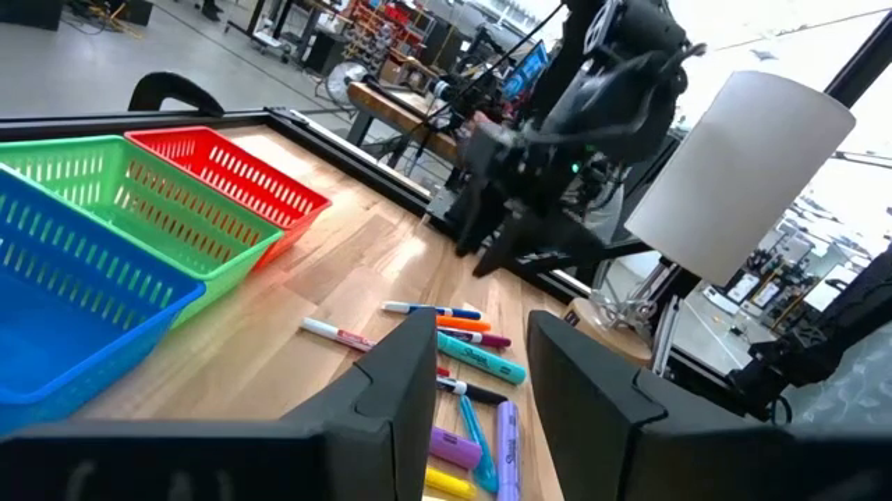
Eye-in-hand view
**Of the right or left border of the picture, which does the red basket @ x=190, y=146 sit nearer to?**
left

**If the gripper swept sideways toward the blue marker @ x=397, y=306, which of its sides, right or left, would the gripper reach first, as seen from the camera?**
right

